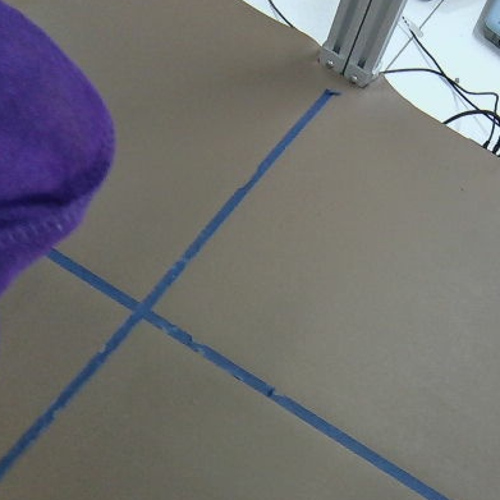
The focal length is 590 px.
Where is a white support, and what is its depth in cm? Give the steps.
Pixel: (365, 21)
Edges: (333, 22), (388, 43)
Apparent size = √((388 - 333)² + (43 - 22)²) = 59 px
Physical size ≈ 6.4 cm
Depth = focal length · physical size / apparent size = 590 · 6.4 / 59 = 64.0 cm
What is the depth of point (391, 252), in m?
0.587
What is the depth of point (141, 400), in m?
0.455
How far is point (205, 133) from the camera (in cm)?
59.5
